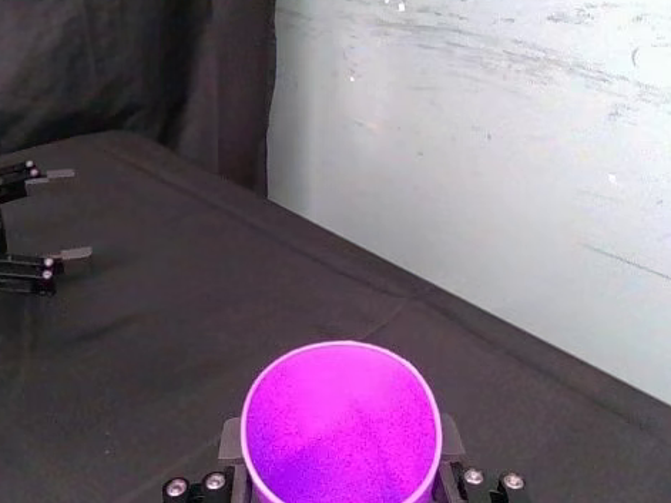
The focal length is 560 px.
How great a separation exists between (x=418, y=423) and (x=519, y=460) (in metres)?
0.213

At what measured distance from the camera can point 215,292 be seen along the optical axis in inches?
19.40

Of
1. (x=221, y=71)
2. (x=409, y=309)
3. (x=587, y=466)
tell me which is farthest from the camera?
(x=221, y=71)

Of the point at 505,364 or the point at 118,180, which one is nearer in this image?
the point at 505,364

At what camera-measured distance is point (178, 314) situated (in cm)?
46.5

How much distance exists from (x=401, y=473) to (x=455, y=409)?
0.690ft

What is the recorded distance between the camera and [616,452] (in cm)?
36.1

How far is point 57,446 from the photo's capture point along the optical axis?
0.344 meters

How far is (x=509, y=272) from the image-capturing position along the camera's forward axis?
30.29 inches

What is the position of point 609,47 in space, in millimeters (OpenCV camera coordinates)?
(278, -208, 589)

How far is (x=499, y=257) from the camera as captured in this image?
2.535 ft

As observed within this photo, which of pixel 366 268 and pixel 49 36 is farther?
pixel 49 36

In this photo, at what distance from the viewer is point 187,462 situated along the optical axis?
0.340 metres

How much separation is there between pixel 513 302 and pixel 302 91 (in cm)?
47.8

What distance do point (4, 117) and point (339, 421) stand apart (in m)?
0.721

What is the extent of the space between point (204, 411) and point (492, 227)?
0.511m

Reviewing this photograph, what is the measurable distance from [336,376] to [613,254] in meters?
0.571

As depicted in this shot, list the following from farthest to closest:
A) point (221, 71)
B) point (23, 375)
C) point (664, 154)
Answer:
1. point (221, 71)
2. point (664, 154)
3. point (23, 375)

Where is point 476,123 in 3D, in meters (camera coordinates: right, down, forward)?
(0.179, -0.163, 0.728)

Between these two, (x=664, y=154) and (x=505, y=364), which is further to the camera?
(x=664, y=154)

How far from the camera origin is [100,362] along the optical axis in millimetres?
410

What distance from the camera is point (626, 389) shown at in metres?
0.408

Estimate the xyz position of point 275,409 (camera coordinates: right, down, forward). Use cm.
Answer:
(-1.9, 5.1, 17.9)
